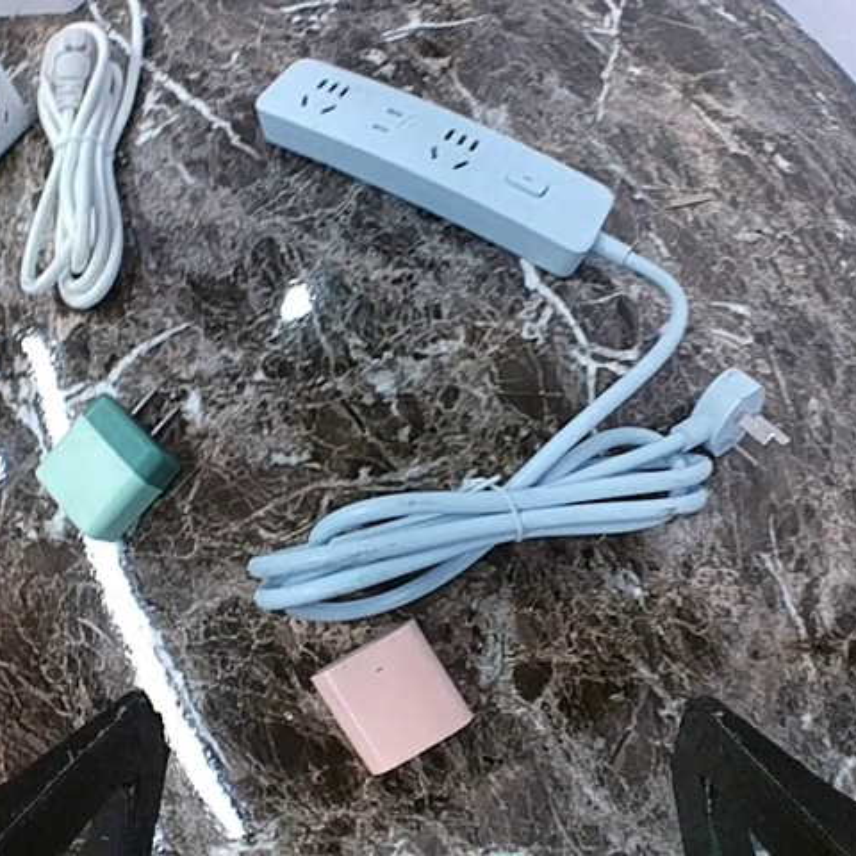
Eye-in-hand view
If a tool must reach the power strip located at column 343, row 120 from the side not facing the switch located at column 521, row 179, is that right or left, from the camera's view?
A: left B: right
A
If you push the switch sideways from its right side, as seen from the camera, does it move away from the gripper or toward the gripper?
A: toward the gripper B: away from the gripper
A
